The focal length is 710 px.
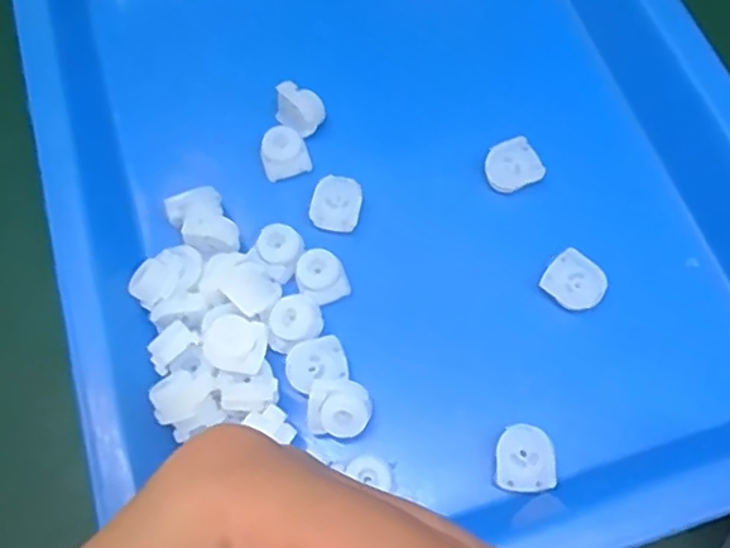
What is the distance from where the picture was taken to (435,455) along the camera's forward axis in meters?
0.22

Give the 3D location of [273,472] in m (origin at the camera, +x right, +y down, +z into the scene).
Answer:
(-0.014, 0.031, 0.109)

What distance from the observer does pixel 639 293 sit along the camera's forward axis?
9.48 inches

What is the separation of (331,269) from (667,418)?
0.11 metres

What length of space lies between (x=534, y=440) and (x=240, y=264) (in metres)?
0.11

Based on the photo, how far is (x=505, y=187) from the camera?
24.8 cm

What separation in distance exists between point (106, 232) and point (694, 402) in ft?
0.64

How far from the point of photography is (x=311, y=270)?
0.760ft

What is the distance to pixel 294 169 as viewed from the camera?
0.25 metres

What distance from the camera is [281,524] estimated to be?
10.4 cm

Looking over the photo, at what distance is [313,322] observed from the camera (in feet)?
0.73

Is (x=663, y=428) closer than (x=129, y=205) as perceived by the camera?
Yes

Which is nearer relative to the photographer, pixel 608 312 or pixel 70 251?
pixel 70 251

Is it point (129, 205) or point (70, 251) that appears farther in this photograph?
point (129, 205)

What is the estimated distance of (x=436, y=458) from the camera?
217 mm

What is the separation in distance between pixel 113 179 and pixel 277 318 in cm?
8.1

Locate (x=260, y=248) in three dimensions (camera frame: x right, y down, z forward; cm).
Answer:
(-3.4, -0.9, 23.5)

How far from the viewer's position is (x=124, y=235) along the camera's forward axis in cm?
24.0

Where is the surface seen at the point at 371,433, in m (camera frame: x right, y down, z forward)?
(0.002, 0.049, 0.219)

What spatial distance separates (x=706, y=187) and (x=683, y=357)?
0.192 feet

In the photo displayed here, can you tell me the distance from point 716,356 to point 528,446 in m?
0.07
